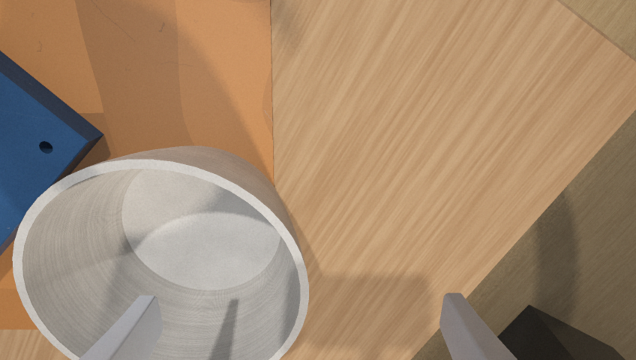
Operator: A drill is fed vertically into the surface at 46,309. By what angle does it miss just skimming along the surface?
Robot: ~7 degrees
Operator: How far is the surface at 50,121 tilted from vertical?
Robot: ~90 degrees
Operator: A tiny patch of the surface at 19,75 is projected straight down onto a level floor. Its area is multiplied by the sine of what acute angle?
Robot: ~0 degrees
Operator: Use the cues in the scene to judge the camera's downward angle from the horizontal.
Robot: ~68 degrees
